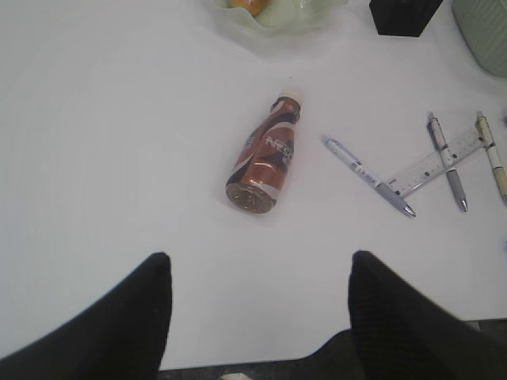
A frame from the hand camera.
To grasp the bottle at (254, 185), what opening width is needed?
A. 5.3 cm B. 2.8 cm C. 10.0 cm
A
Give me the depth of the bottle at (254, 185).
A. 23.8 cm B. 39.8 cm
B
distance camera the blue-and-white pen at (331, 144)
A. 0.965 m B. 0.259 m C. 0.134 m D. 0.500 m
D
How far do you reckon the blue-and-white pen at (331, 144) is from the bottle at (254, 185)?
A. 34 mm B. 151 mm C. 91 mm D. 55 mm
B
